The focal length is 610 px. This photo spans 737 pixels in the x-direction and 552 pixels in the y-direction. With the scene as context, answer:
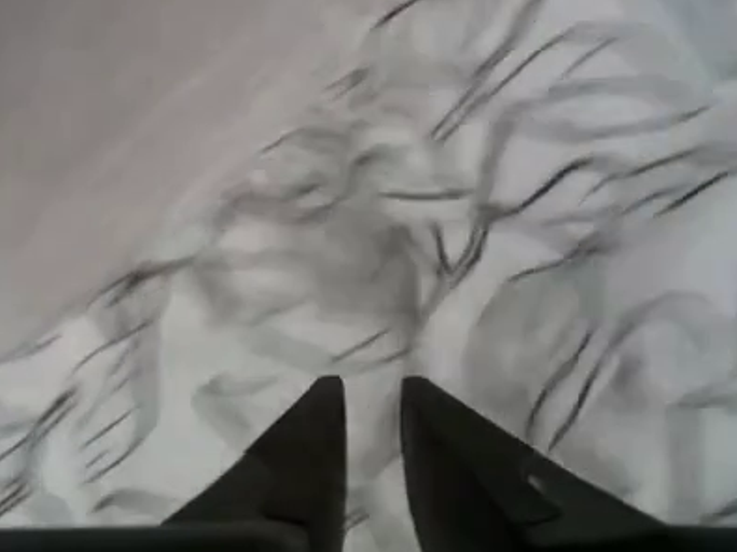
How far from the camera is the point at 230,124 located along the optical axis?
0.612 feet

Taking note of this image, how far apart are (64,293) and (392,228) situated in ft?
0.34

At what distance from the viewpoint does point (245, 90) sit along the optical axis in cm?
18.8

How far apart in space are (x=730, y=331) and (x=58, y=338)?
0.19 meters

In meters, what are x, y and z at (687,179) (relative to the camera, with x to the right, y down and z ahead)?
(0.088, -0.027, 0.177)

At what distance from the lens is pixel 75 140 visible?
187 millimetres

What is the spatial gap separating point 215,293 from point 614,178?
119 mm

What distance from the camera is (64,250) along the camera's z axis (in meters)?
0.18

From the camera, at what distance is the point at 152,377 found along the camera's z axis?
0.17 metres

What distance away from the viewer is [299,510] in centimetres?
6.0

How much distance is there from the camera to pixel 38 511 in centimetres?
16.4

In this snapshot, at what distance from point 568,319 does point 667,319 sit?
0.089ft

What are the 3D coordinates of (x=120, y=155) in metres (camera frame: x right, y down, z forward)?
(-0.079, -0.038, 0.186)

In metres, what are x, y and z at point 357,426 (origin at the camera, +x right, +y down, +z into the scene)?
(-0.003, 0.042, 0.167)

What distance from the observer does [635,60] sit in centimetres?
18.3

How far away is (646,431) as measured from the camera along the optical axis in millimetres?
169

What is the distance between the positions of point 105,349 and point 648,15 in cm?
18.8

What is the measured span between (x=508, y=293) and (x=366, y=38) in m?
0.09
